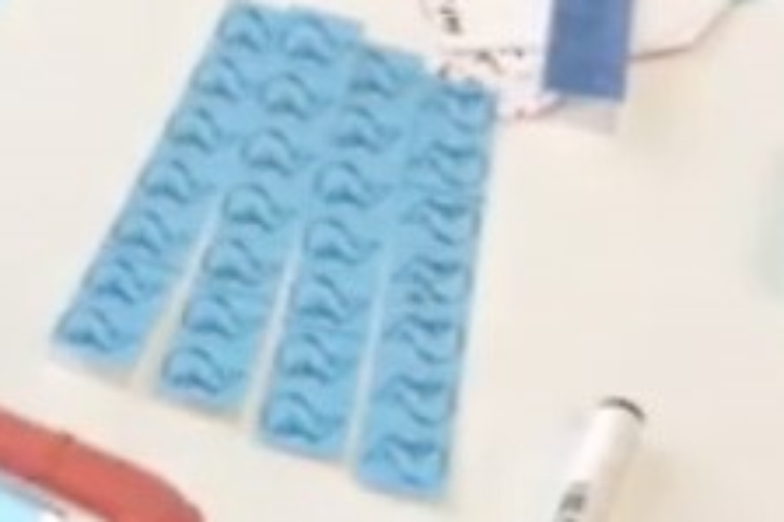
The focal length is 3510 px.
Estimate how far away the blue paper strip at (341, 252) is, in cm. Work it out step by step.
Endpoints: (385, 51), (297, 453)
Actual span ≈ 10.2 cm
Span in pixels = √((385 − 297)² + (453 − 51)²) = 412 px
Distance from the camera = focal length × actual span / span in pixels = 3510 × 10.2 / 412 = 86.9 cm
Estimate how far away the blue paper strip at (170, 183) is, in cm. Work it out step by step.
Endpoints: (273, 6), (85, 362)
Actual span ≈ 10.1 cm
Span in pixels = √((273 − 85)² + (362 − 6)²) = 403 px
Distance from the camera = focal length × actual span / span in pixels = 3510 × 10.1 / 403 = 88.0 cm
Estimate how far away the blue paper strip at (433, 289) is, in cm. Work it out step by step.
Endpoints: (456, 80), (399, 494)
Actual span ≈ 10.3 cm
Span in pixels = √((456 − 399)² + (494 − 80)²) = 418 px
Distance from the camera = focal length × actual span / span in pixels = 3510 × 10.3 / 418 = 86.5 cm
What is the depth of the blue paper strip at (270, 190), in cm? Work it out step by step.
Endpoints: (333, 19), (200, 409)
Actual span ≈ 10.3 cm
Span in pixels = √((333 − 200)² + (409 − 19)²) = 412 px
Distance from the camera = focal length × actual span / span in pixels = 3510 × 10.3 / 412 = 87.8 cm
